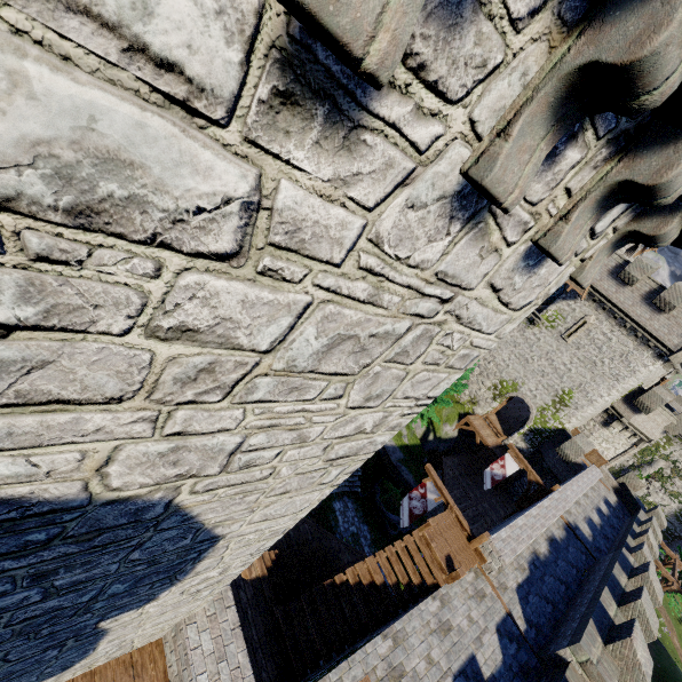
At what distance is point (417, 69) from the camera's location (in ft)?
4.03

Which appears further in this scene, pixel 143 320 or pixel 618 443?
pixel 618 443

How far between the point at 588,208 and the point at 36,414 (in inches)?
122

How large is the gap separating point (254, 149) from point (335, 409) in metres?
2.11

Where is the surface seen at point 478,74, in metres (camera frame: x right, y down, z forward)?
(0.51, -0.98, 1.34)

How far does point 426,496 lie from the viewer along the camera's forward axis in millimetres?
15849

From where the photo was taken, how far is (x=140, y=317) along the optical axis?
1.47 meters

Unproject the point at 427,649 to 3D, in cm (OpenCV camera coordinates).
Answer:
(239, 851, 999)

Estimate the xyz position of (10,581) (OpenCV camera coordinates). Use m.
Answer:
(-2.32, 1.70, 2.63)

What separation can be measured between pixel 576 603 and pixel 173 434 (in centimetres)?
1936

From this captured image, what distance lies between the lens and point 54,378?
4.94 ft

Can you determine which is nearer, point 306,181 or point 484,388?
point 306,181

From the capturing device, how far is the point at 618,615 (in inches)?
535

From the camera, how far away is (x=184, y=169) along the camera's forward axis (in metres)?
1.15

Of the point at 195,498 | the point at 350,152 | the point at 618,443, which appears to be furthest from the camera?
the point at 618,443

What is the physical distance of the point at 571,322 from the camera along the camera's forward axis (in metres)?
30.0

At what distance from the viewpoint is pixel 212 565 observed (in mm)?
4804

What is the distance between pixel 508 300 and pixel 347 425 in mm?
1724

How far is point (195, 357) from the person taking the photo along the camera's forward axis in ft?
5.84

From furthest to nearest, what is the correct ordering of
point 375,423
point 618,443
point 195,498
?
point 618,443, point 375,423, point 195,498

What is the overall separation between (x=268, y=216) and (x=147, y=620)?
21.8 ft

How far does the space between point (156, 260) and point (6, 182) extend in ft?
1.39

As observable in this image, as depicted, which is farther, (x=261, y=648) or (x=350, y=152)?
(x=261, y=648)
